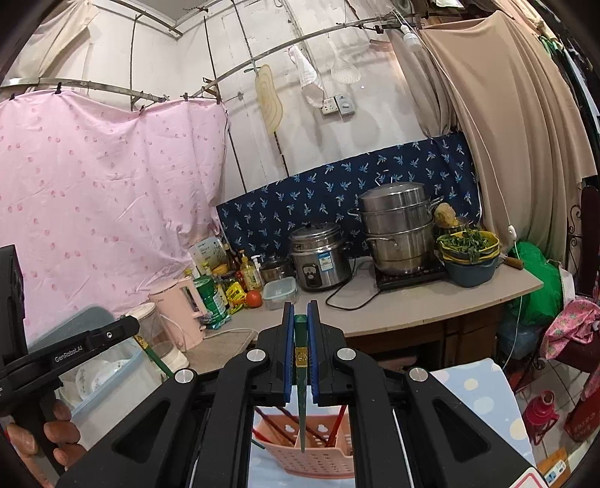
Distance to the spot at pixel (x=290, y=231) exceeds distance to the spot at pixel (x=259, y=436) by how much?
Approximately 99.2 centimeters.

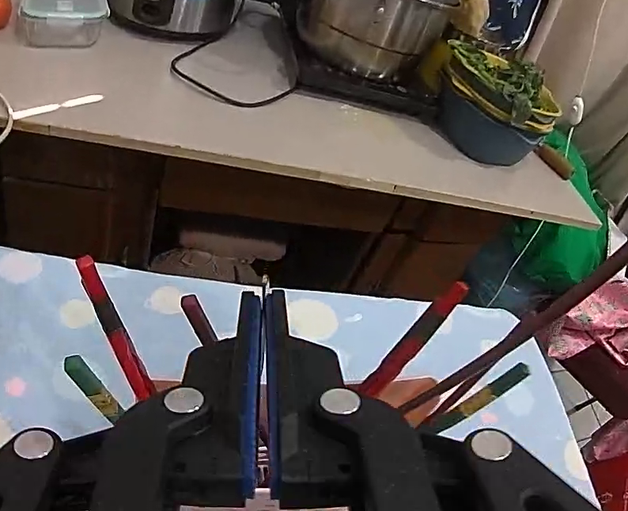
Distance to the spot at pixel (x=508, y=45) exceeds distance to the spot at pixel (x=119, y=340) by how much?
Approximately 83.2 centimeters.

